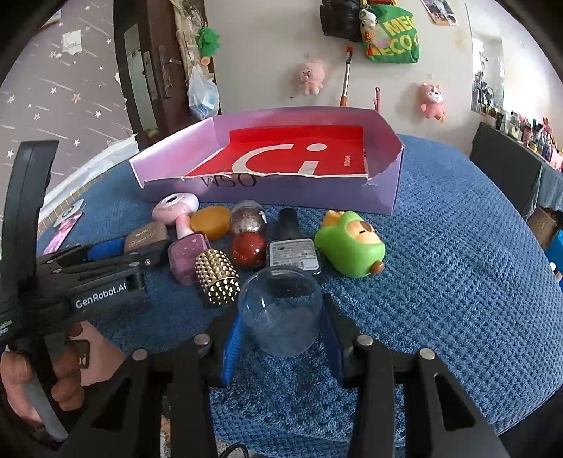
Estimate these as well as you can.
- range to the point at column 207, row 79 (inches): 30.9
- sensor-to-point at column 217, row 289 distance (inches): 5.0
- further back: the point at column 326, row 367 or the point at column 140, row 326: point at column 140, row 326
